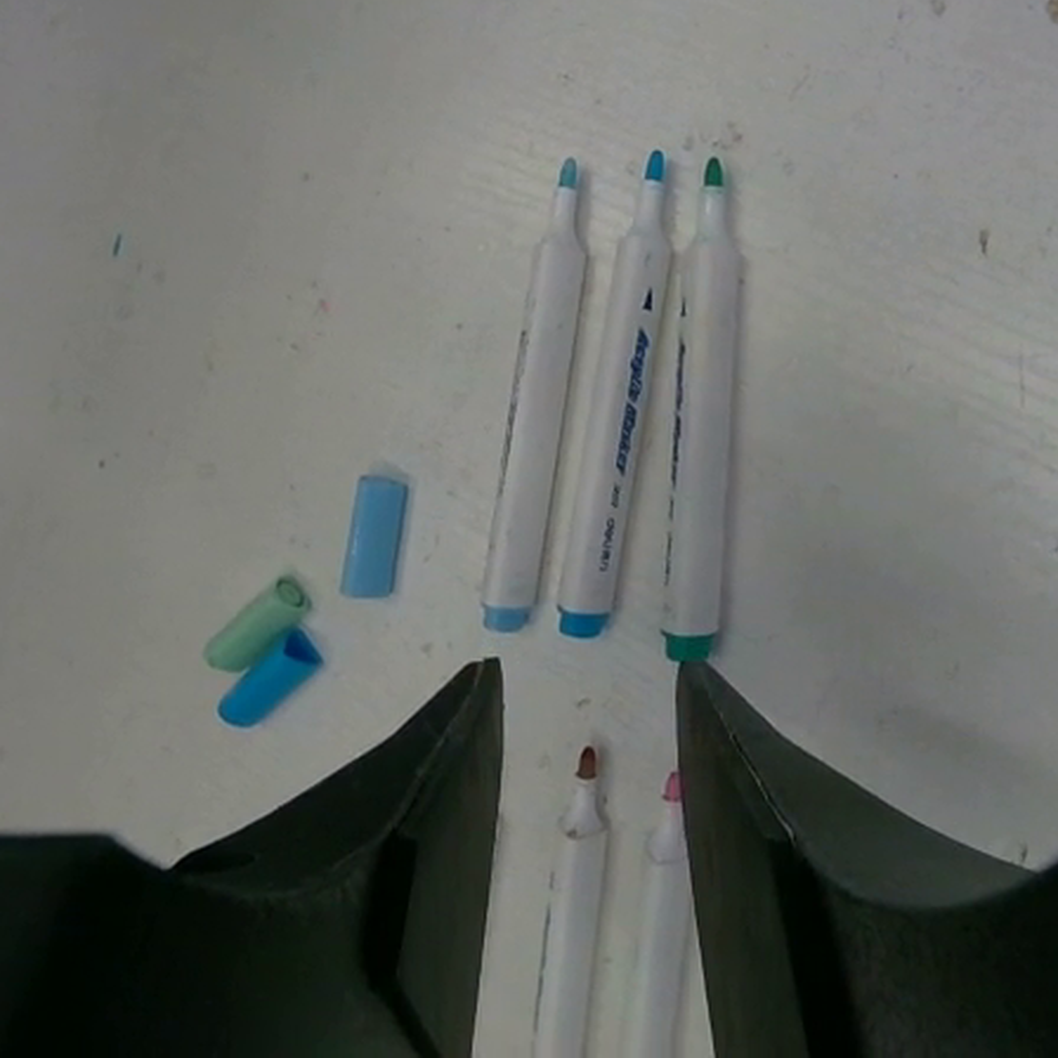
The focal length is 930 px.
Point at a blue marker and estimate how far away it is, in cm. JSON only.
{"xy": [641, 268], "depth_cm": 21.0}
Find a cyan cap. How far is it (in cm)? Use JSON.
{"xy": [369, 575], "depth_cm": 23.7}
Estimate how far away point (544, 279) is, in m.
0.217
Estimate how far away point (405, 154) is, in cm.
23.5
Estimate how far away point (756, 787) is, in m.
0.092
